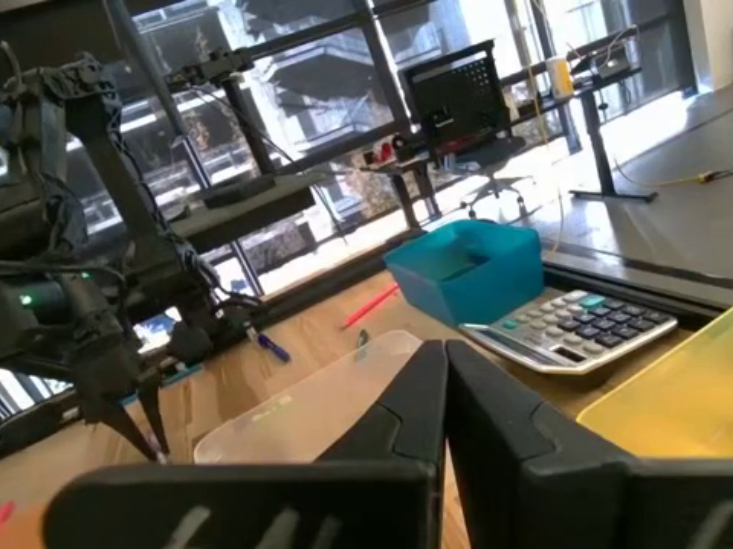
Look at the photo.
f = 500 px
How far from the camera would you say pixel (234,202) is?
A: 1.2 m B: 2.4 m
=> A
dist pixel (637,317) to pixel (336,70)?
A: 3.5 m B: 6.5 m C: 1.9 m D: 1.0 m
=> A
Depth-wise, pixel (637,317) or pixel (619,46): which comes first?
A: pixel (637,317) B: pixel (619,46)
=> A
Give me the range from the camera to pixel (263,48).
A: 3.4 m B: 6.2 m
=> A
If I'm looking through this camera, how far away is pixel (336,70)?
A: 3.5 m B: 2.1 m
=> A
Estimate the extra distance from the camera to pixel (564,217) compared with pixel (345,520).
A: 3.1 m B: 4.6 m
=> A
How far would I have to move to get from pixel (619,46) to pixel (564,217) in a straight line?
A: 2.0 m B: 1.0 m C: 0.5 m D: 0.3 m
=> B
